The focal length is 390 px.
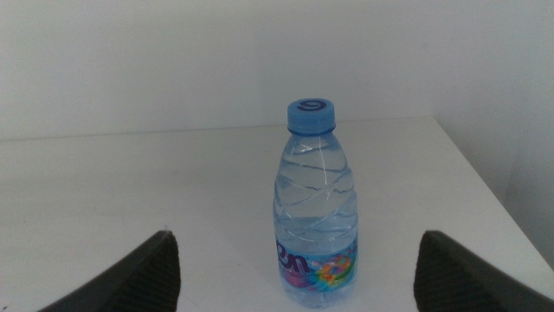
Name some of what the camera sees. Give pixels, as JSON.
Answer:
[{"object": "water bottle", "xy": [316, 208]}]

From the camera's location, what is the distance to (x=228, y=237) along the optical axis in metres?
0.40

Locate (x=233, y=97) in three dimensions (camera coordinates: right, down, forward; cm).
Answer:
(-7.1, -9.3, 63.2)

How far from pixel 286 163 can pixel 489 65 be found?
1.539 feet

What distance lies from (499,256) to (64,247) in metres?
0.42

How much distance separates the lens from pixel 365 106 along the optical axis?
63.2cm

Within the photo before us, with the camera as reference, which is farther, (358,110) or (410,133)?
(358,110)

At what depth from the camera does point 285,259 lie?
296 millimetres

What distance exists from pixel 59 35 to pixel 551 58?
710mm

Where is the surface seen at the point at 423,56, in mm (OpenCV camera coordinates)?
(219, -147, 588)

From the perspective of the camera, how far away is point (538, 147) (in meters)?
0.58

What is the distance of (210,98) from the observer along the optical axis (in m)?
0.63

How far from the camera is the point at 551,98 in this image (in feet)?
1.78

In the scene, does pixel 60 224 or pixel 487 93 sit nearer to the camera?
pixel 60 224

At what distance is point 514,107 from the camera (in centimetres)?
62.0

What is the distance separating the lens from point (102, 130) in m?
0.67

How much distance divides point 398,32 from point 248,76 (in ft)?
0.76

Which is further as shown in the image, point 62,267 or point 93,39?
point 93,39
